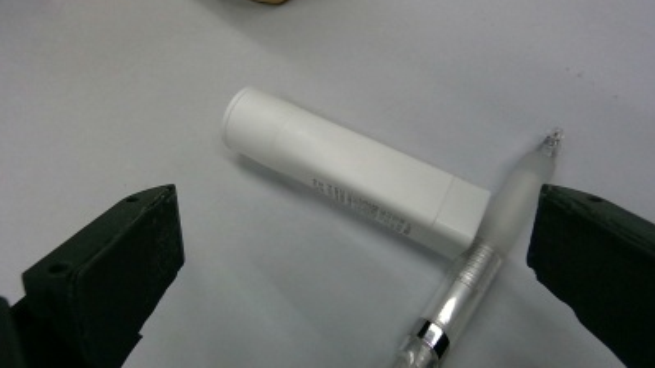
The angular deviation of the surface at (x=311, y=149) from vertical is 74°.
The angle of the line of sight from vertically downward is 25°.
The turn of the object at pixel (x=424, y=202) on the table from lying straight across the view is 28°.
